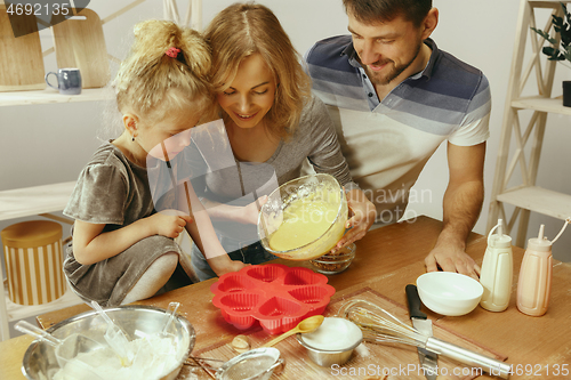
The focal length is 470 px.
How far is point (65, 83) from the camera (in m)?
1.264
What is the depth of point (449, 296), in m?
0.828
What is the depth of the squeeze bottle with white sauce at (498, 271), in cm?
81.4
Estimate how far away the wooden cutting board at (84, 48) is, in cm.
126.6
